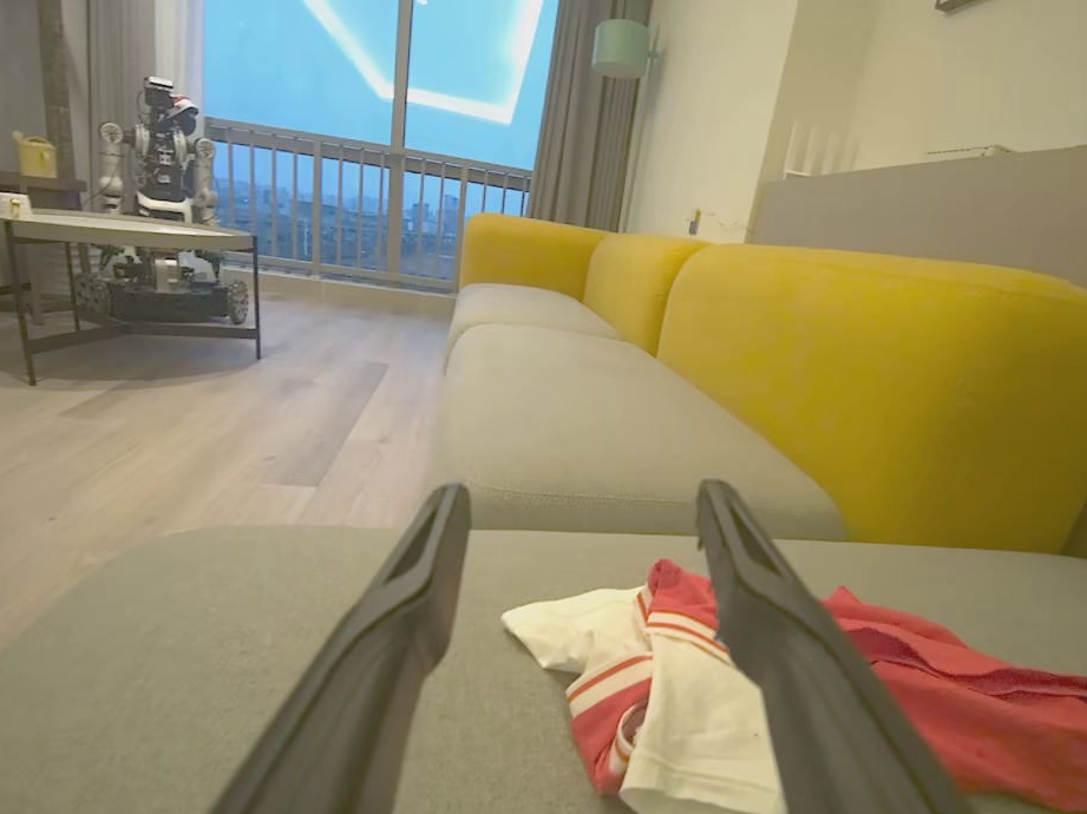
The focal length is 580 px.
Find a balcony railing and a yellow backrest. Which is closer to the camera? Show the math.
Balcony railing: at (345, 222), depth ≈ 374.1 cm
Yellow backrest: at (932, 375), depth ≈ 73.9 cm
Comparison: 73.9 < 374.1
Closer: yellow backrest
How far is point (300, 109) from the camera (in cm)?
348.6
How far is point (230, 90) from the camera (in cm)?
337.7
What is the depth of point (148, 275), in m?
2.488
